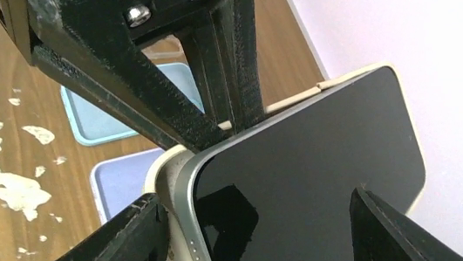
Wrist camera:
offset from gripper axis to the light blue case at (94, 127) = left: 16.7cm / down: 11.2cm
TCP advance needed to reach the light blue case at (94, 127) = 22.4cm
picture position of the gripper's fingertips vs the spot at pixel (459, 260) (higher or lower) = higher
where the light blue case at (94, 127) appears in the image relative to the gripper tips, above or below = above
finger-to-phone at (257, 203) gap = 0.3cm
